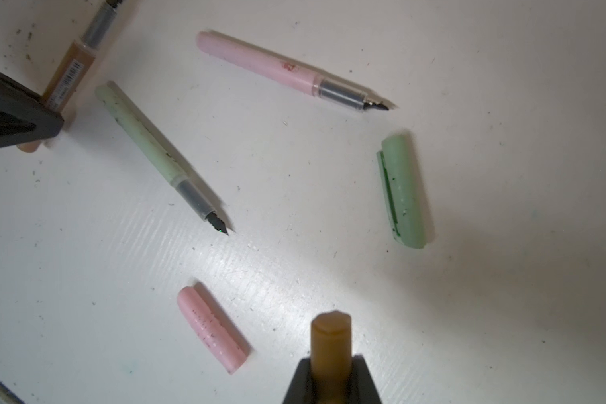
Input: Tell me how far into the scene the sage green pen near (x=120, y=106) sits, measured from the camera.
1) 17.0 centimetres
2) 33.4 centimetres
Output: 1) 17.0 centimetres
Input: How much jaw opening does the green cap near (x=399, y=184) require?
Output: 1.7 centimetres
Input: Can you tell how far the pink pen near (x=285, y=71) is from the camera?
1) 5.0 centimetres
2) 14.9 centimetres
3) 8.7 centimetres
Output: 2) 14.9 centimetres
